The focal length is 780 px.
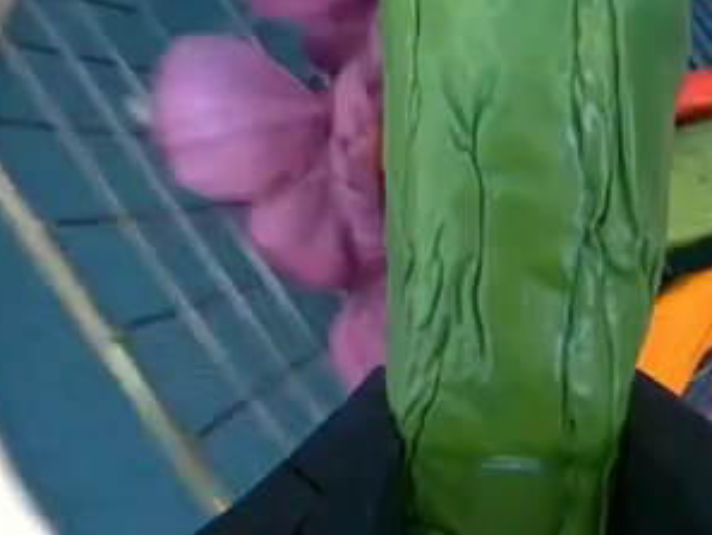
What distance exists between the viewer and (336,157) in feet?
0.766

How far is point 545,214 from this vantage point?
0.078 meters

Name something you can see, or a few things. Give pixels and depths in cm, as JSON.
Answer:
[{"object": "green cucumber", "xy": [514, 185], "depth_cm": 7.8}]

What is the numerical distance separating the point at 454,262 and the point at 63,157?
25.4 cm

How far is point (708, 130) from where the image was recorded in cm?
24.7

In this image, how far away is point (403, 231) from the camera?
8.4cm

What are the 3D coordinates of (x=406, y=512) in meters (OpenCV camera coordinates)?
(0.006, 0.027, 0.085)

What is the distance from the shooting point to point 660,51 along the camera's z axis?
80 millimetres

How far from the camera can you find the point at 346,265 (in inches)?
9.52

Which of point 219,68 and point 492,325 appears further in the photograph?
point 219,68

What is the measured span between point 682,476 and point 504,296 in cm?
2.4

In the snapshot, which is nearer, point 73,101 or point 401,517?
point 401,517

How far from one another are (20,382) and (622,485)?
0.904ft

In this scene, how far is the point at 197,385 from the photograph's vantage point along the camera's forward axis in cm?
29.7

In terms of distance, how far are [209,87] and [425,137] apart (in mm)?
148

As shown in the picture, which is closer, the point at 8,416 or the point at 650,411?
the point at 650,411

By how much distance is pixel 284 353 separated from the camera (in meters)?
0.293

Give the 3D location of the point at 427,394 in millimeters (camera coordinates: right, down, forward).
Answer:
(8, 13, 82)
